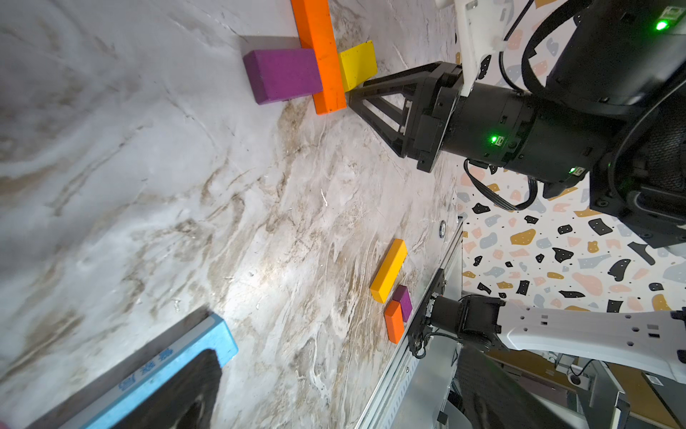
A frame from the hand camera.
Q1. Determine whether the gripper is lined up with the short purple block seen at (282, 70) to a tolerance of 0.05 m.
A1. No.

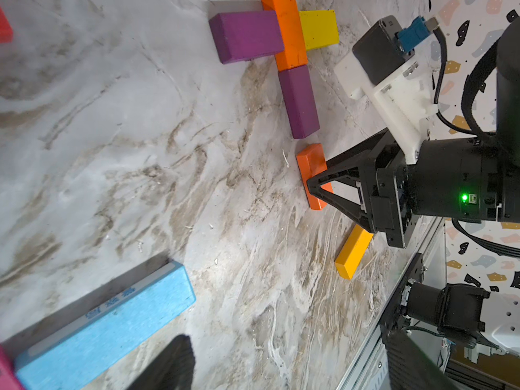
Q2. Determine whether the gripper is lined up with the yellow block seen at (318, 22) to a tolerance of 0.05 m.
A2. No.

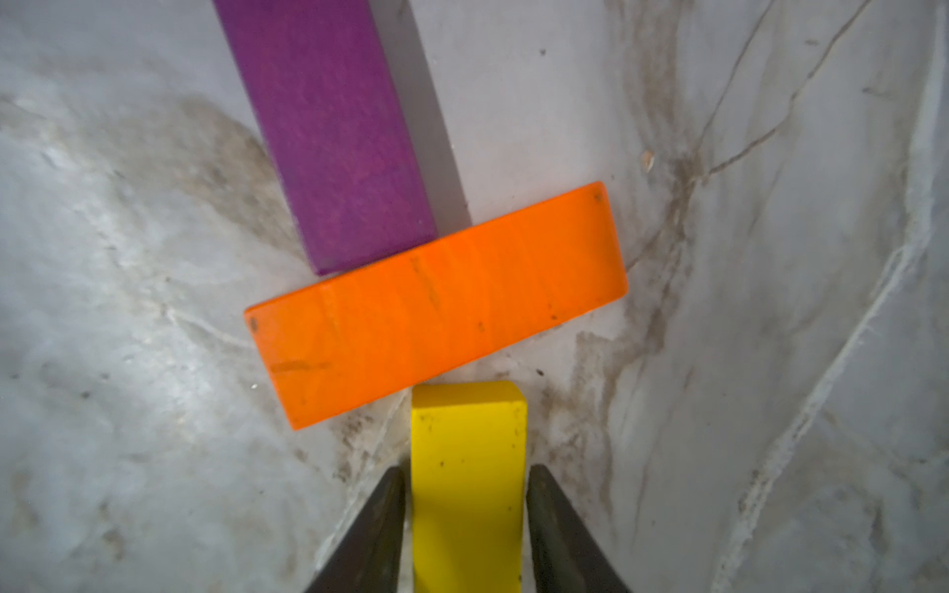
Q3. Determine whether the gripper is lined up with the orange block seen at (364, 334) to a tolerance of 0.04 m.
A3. No.

